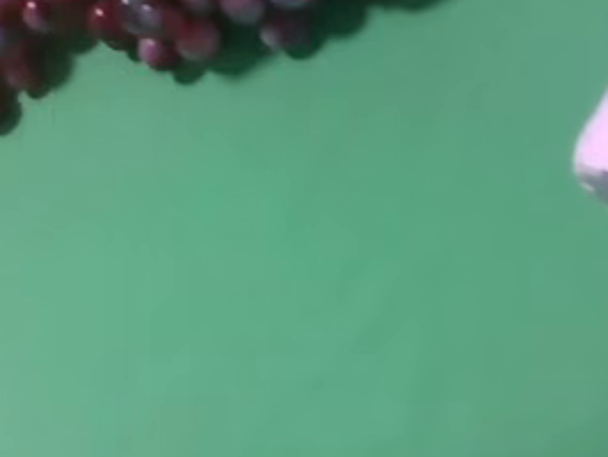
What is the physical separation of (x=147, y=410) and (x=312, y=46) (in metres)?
0.15

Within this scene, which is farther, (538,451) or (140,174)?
(140,174)

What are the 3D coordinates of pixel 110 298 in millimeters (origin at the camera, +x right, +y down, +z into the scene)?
(-73, 26, 517)

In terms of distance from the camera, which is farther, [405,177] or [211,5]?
[211,5]

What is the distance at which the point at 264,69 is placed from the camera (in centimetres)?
52.4

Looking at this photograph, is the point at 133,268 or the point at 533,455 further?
the point at 133,268

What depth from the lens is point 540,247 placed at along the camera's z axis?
420 millimetres

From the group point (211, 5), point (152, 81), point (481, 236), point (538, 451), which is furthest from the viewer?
point (152, 81)

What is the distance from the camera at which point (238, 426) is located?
456 mm

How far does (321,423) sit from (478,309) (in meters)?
0.06

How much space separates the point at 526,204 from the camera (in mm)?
430

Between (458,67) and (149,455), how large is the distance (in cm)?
16.9

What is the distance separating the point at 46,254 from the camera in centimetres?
55.0

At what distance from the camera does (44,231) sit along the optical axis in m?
0.56

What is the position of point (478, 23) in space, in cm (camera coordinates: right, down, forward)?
(5.9, -6.9, 47.2)

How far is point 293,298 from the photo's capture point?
1.528ft

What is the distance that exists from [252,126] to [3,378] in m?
0.14

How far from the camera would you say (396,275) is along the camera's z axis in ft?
1.46

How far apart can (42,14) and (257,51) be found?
10.6cm

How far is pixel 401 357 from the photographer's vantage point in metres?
0.43

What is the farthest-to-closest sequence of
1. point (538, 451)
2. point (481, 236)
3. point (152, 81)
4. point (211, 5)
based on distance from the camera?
1. point (152, 81)
2. point (211, 5)
3. point (481, 236)
4. point (538, 451)

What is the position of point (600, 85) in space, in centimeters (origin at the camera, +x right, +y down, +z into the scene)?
(9.2, -4.4, 43.4)

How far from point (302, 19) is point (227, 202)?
7.3 centimetres
